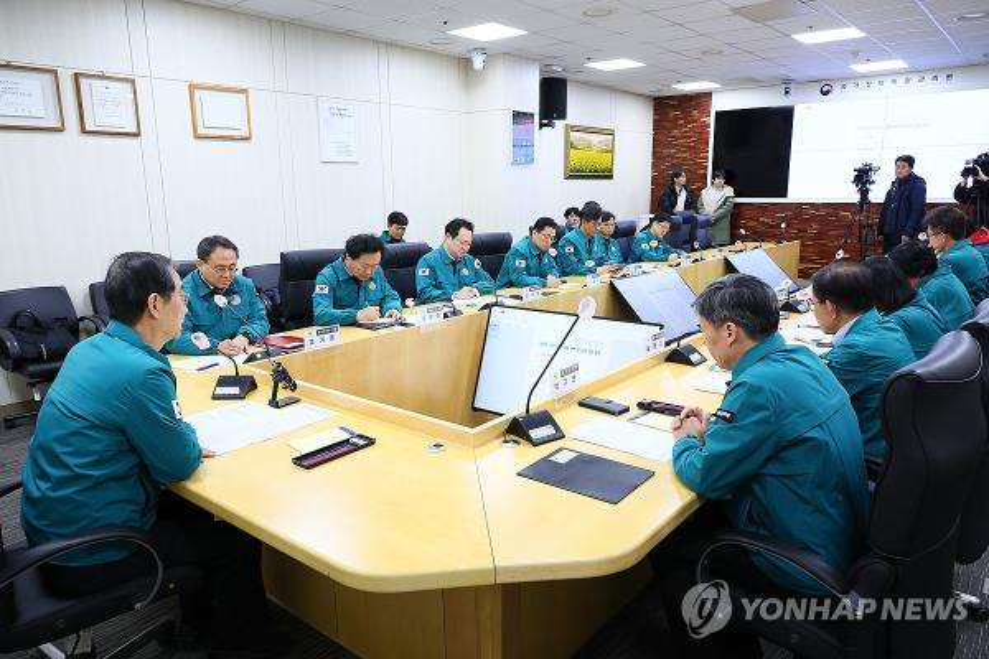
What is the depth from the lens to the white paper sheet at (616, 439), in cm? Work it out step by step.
Opposite edges: (574, 428), (671, 453)
True span across the view ≈ 27.4 cm
Apparent span = √((671 - 574)² + (453 - 428)²) = 100 px
Focal length ≈ 630 px
Depth = focal length · true span / apparent span = 630 · 27.4 / 100 = 172.6 cm
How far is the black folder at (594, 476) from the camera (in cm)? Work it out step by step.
Opposite edges: (518, 475), (653, 472)
True span across the view ≈ 31.8 cm
Apparent span = √((653 - 518)² + (475 - 472)²) = 135 px
Depth = focal length · true span / apparent span = 630 · 31.8 / 135 = 148.4 cm
